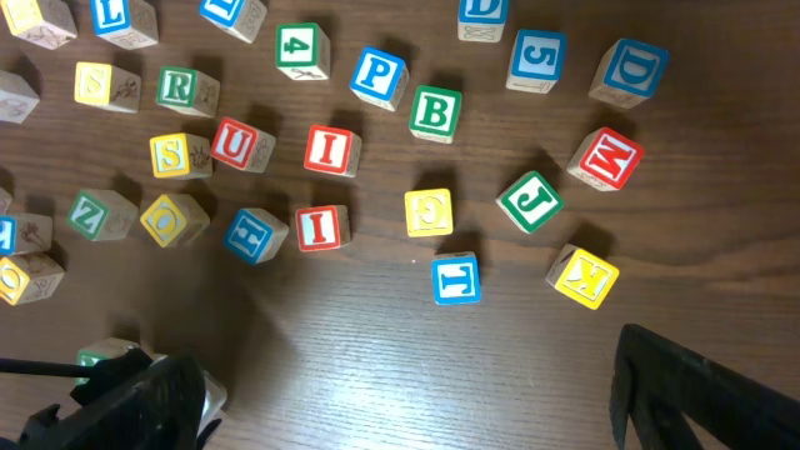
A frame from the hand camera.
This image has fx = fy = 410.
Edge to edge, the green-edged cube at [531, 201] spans 3.1 centimeters.
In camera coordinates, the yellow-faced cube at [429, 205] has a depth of 26.9 centimeters.
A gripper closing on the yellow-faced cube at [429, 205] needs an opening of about 3.0 centimeters.
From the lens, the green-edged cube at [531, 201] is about 25.9 centimeters away.
